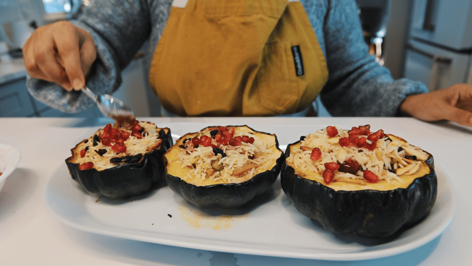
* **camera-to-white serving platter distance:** 29.8 centimetres.
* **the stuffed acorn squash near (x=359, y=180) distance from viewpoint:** 27.2 centimetres.
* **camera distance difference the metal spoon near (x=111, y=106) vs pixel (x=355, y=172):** 15.6 centimetres.
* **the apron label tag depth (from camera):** 49.5 centimetres.
